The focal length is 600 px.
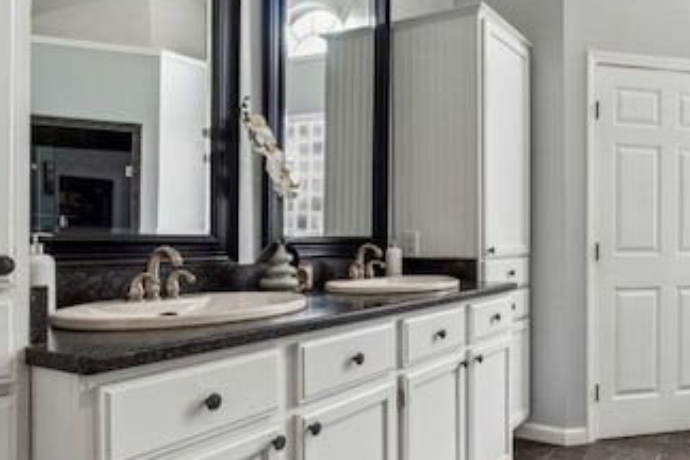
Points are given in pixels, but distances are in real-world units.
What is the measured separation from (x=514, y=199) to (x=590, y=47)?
0.97 m

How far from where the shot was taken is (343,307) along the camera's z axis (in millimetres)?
1796

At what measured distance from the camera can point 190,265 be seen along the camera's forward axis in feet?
6.80

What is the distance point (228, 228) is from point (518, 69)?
1.82 meters

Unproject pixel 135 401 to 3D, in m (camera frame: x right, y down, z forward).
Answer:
(-0.37, 0.32, 1.17)

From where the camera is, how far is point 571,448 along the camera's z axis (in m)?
3.01

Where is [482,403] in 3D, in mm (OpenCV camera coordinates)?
(568, 712, 2374)

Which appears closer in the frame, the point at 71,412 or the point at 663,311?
the point at 71,412

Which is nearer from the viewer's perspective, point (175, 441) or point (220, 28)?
point (175, 441)

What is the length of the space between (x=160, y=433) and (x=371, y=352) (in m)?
0.70

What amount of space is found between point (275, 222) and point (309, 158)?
354mm

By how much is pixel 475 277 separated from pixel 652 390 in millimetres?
1379

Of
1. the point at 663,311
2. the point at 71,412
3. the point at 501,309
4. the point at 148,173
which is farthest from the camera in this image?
the point at 663,311

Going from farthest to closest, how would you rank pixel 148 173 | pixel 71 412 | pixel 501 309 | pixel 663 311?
pixel 663 311 > pixel 501 309 > pixel 148 173 > pixel 71 412

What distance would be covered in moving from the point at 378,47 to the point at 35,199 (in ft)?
5.83

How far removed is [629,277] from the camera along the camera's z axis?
3.13 metres

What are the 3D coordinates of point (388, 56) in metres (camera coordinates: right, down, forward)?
(0.24, -0.85, 3.03)

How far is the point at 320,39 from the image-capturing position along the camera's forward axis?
264cm

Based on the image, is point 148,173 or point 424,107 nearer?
point 148,173

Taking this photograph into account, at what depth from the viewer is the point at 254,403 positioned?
139 centimetres

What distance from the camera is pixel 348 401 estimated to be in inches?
65.4

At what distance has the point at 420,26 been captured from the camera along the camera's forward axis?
2.96 metres

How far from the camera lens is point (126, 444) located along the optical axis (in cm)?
116
